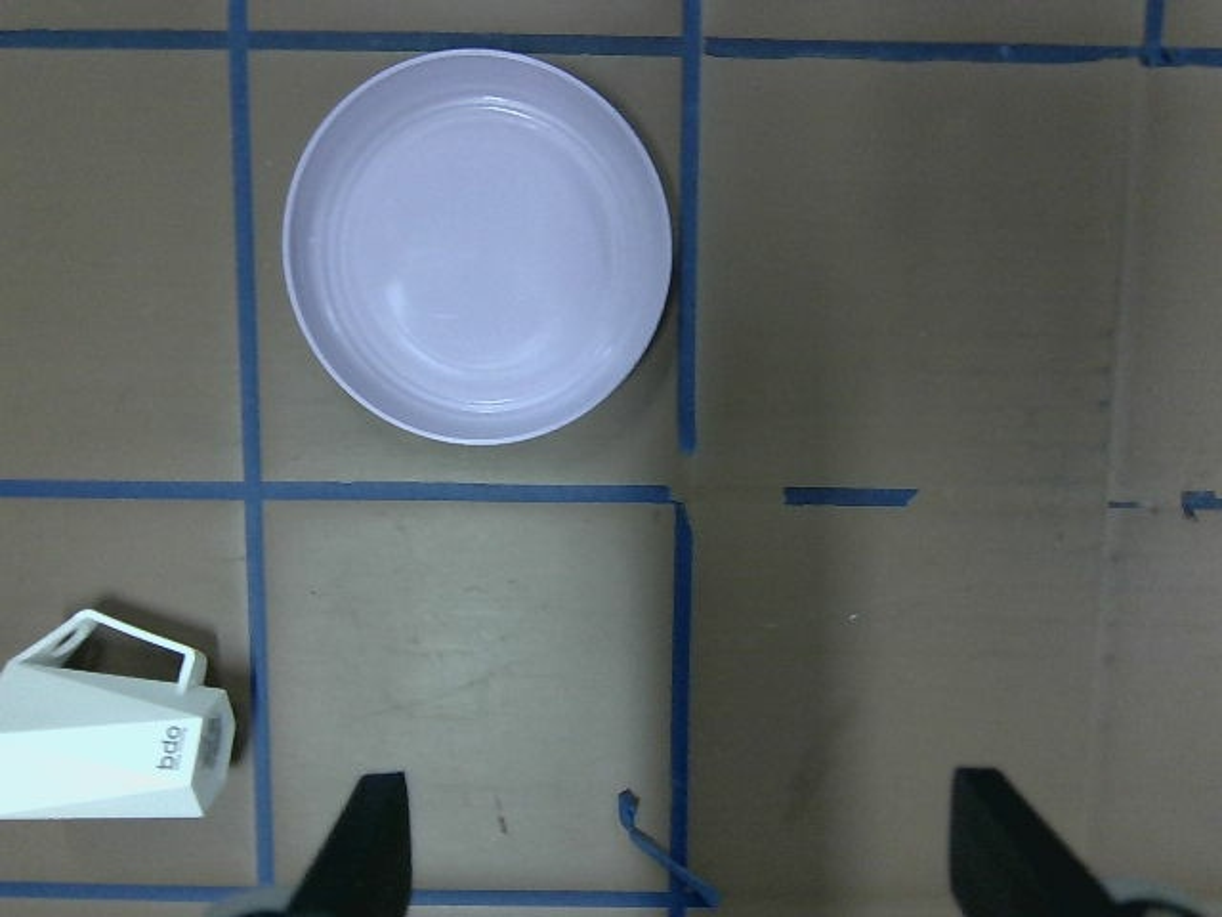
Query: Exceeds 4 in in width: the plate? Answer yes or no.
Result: Yes
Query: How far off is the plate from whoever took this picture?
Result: 18.6 in
